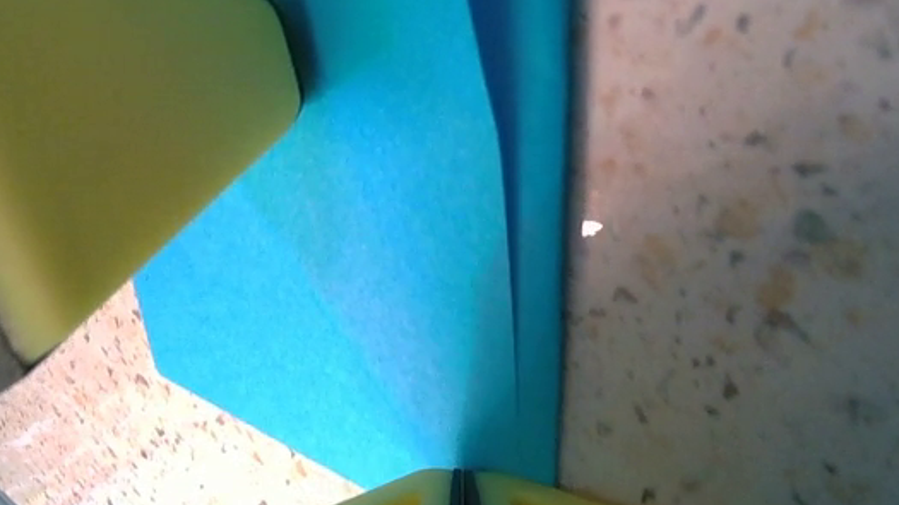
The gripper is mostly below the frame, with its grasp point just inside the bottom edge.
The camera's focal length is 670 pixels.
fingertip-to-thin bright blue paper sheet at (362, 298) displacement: Left by 1 in, up by 1 in, forward by 0 in
